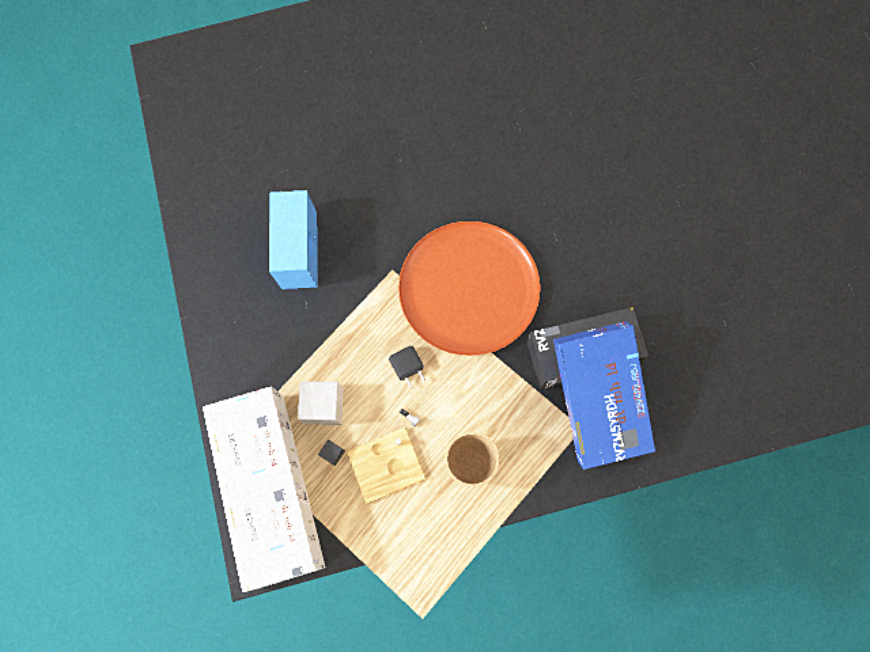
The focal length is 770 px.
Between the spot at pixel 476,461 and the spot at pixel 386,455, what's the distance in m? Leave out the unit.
0.115

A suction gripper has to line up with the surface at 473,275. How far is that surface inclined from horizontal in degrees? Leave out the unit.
0

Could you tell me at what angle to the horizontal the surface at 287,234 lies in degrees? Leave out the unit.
0

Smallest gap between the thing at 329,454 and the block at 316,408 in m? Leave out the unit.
0.021

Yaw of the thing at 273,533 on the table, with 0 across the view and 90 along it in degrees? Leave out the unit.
73

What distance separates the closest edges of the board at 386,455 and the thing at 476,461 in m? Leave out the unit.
0.037

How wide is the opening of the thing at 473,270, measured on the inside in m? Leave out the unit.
0.189

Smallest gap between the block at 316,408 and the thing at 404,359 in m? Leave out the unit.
0.070

